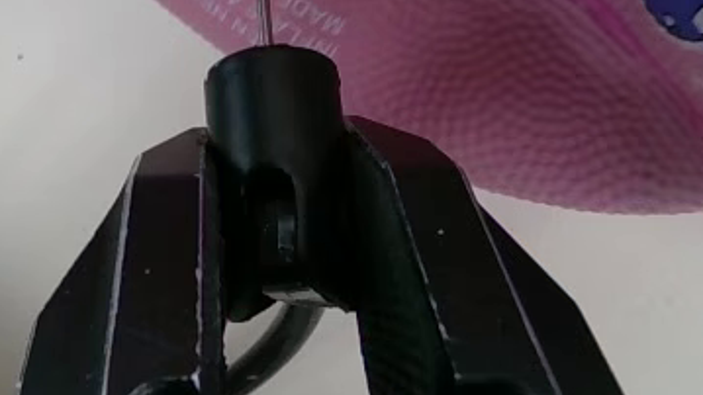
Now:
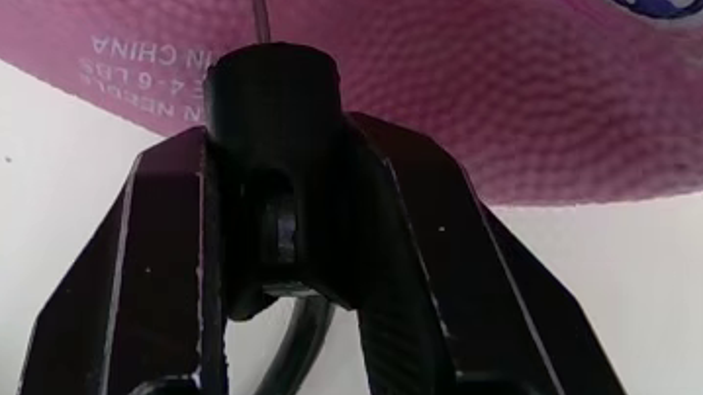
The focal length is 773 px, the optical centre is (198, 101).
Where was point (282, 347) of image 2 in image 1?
hidden
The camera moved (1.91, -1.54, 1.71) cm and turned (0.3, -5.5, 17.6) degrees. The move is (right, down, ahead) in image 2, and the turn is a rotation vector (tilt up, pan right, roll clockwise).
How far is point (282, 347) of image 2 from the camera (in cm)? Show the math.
Match in image 1: hidden, so can't triangulate
Estimated depth: about 16.9 cm
